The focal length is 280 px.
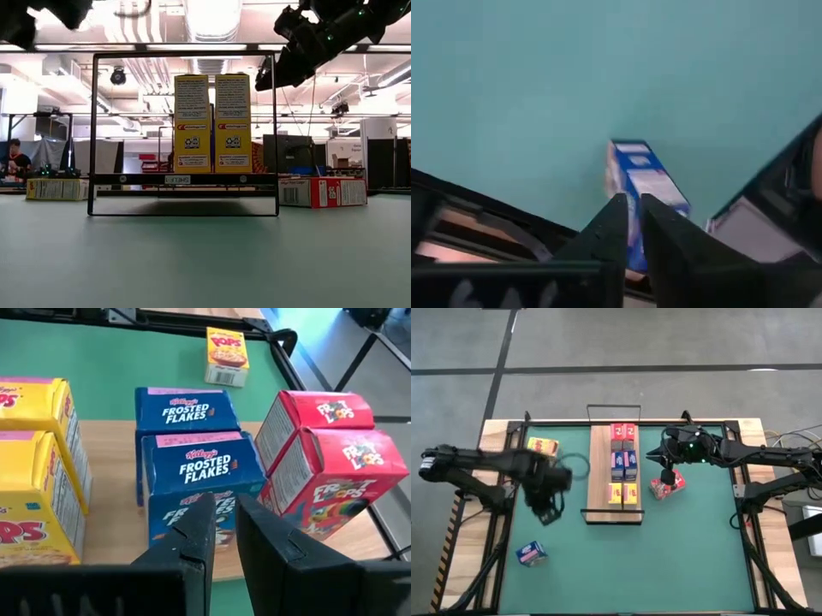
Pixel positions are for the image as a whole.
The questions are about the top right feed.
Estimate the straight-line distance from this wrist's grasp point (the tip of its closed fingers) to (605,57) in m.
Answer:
0.186

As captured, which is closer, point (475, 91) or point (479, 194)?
point (475, 91)

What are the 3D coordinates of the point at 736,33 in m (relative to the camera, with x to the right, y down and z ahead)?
(0.120, -0.120, 0.280)

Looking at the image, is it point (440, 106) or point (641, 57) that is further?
point (641, 57)

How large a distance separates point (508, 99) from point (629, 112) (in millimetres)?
119

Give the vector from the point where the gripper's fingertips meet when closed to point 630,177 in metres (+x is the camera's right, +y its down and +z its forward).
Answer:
(0.005, 0.000, 0.140)

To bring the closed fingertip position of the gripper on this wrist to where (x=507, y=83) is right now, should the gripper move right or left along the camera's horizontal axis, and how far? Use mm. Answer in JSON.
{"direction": "left", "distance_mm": 103}

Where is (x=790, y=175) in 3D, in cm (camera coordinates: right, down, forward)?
(25.3, 3.2, 40.8)

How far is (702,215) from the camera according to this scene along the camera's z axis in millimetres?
397

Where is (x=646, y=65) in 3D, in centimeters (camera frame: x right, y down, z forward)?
(2.9, -8.6, 27.2)

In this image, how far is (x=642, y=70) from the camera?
273 millimetres

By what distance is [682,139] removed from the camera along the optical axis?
32.2 centimetres

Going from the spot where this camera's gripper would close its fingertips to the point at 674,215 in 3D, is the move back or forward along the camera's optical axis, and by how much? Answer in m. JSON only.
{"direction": "back", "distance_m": 0.025}

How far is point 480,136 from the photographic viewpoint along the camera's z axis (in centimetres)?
25.4

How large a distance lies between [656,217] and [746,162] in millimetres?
327

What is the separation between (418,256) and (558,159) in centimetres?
14.7

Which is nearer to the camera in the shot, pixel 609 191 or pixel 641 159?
pixel 641 159

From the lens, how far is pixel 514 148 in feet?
0.885

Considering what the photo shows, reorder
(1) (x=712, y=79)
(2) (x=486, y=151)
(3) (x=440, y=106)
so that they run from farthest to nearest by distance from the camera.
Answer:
1. (1) (x=712, y=79)
2. (2) (x=486, y=151)
3. (3) (x=440, y=106)

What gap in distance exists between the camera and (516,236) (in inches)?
12.10

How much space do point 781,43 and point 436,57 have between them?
33.1cm

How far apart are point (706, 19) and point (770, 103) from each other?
0.138 meters

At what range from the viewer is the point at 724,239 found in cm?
44.8

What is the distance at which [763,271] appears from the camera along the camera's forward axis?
3.5 centimetres

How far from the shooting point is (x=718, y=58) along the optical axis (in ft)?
0.940

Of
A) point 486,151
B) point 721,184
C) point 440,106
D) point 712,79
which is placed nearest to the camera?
point 440,106

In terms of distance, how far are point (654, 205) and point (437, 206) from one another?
26.6cm
